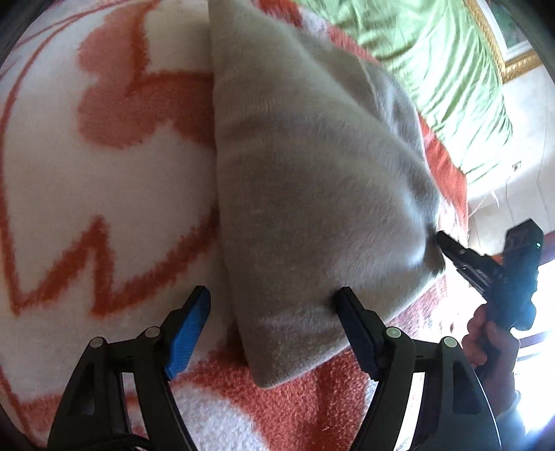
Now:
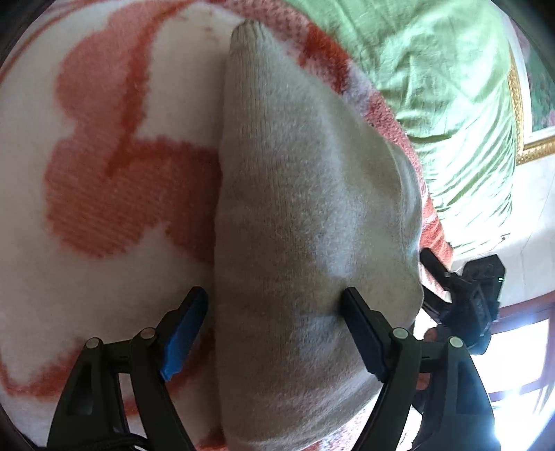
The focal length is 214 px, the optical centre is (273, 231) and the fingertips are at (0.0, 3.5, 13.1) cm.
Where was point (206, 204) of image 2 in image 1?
[202, 103]
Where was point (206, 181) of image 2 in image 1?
[200, 89]
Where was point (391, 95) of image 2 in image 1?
[346, 25]
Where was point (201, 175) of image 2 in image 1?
[195, 86]
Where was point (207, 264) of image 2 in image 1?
[209, 149]
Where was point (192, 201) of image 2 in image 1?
[192, 103]
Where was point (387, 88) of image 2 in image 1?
[341, 21]
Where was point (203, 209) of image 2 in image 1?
[200, 106]
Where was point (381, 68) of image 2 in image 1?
[327, 5]
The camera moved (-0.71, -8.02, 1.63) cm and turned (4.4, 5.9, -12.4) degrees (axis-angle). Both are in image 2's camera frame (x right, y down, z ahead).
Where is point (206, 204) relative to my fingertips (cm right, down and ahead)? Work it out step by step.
Same point in image 1: (202, 103)
Lens distortion: too large to triangulate
Estimated depth: about 12.0 cm
Right of the camera: about -3.9 cm
Down from the camera: about -1.6 cm
From the fingertips = (right, down, depth) - fingertips = (-3.9, -1.6, 12.0) - (0.0, 3.5, 13.1) = (-3.9, -5.1, -1.1) cm
If I closed now, would that point be between the fingertips? no
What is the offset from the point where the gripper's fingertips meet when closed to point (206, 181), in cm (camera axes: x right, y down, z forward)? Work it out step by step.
Same point in image 1: (200, 89)
Lens distortion: too large to triangulate
Estimated depth: about 12.0 cm
Right of the camera: about -4.0 cm
Down from the camera: about -3.0 cm
From the fingertips = (right, down, depth) - fingertips = (-4.0, -3.0, 12.0) - (0.0, 3.5, 13.1) = (-4.0, -6.5, -1.1) cm
If I closed now, would that point be between the fingertips? no
